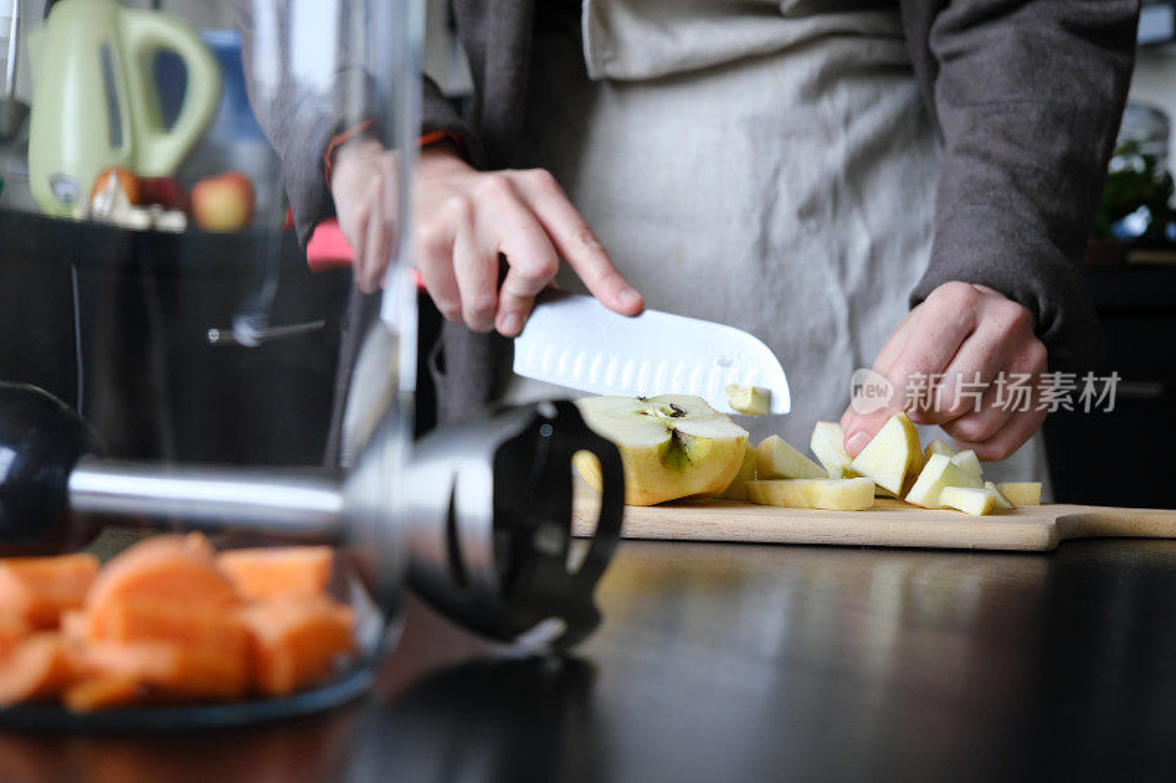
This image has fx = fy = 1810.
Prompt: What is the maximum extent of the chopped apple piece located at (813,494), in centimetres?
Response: 5.7 cm

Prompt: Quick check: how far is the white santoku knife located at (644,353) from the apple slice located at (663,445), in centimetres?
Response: 13.8 cm

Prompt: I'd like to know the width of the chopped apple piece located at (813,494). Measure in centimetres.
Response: 1.3 cm

